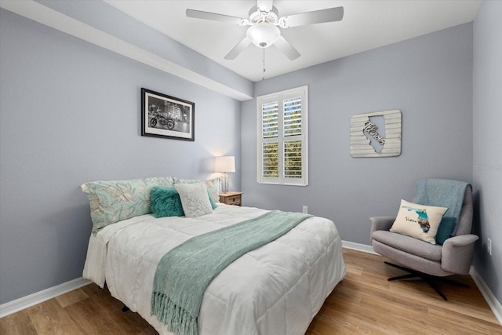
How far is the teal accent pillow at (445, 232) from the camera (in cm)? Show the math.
Edges: (450, 216), (440, 245)
Actual span: about 30.9 cm
Span in pixels = sqrt((450 - 440)^2 + (245 - 216)^2) = 31 px
Focal length: about 220 px
Distance = focal length * actual span / span in pixels = 220 * 30.9 / 31 = 219.3 cm
